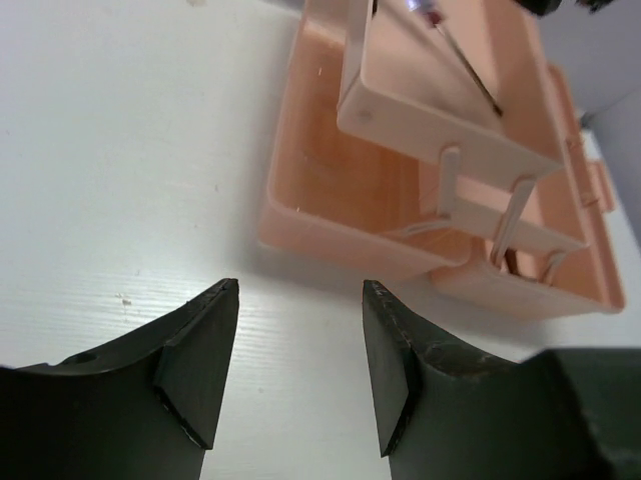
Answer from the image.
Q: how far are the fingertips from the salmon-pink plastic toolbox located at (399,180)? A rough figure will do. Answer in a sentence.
Measured at the fingertips, my distance to the salmon-pink plastic toolbox located at (399,180) is 43 cm.

